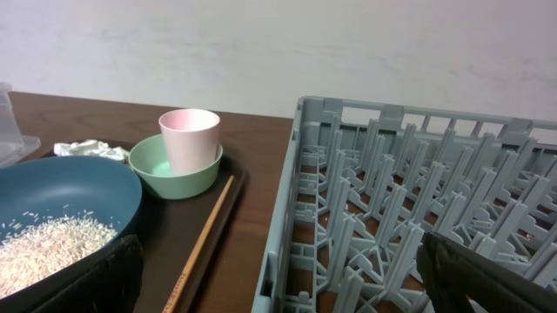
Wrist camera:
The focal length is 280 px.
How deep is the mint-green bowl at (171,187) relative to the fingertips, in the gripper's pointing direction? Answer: 21.7 centimetres
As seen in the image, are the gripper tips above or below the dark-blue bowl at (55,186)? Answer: Below
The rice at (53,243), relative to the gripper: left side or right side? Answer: Left
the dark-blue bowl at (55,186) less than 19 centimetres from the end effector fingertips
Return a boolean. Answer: False
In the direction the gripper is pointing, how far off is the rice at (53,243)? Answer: 14.6 centimetres
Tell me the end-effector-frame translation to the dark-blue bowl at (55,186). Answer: Left by 27.1 centimetres, down by 10.5 centimetres and forward by 22.1 centimetres
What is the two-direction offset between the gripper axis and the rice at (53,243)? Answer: Left by 22.5 centimetres and down by 12.7 centimetres
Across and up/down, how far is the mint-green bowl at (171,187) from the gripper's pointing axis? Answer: Left by 12.6 centimetres and down by 10.3 centimetres
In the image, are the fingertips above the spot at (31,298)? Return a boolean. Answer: True
